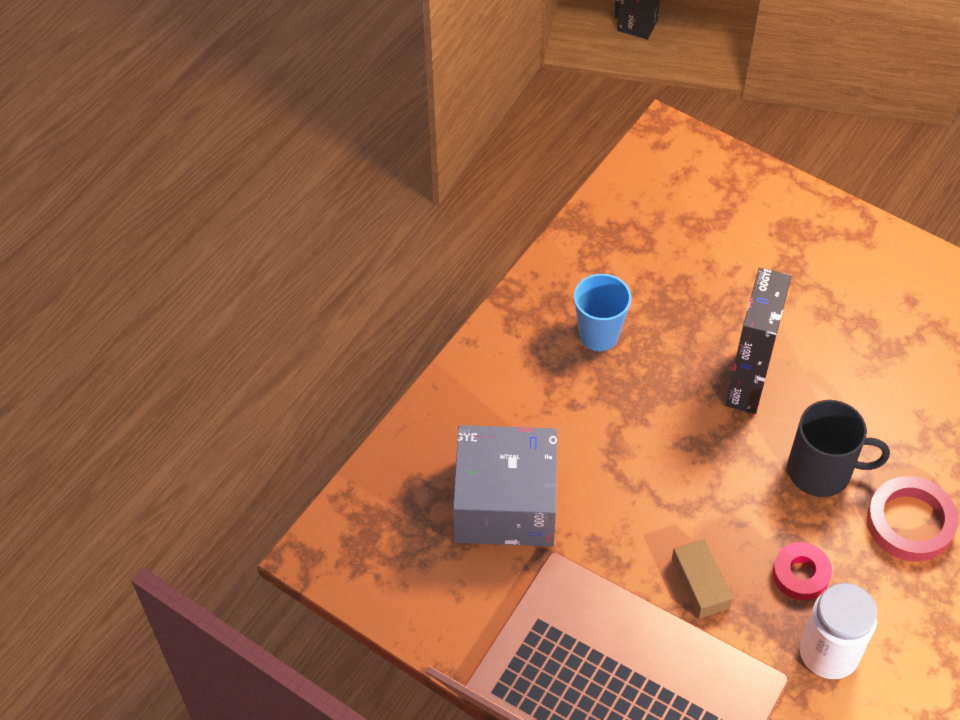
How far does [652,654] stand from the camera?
1915 millimetres

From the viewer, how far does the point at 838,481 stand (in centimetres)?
201.5

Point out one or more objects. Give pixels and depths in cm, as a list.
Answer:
- box (702, 578): 195.0 cm

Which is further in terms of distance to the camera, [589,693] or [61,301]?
[61,301]

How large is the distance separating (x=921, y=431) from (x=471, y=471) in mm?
605

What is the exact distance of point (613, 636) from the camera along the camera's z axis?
75.92 inches

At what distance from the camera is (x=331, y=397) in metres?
3.01

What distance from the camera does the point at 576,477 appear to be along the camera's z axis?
6.773ft

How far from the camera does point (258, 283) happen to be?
10.367 feet

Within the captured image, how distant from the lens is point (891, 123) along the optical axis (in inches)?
132.93

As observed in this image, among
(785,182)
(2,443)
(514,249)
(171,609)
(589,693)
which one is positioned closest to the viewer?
(171,609)

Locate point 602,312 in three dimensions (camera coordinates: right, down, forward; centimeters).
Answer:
(16.7, -6.5, 218.6)

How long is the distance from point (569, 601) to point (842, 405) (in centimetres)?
42.2

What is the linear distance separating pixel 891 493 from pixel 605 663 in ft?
1.42

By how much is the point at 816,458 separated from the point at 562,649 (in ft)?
1.29

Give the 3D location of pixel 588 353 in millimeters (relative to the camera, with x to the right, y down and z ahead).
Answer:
(147, -9, 2171)

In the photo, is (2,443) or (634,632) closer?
(634,632)

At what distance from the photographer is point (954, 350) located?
216.8 cm
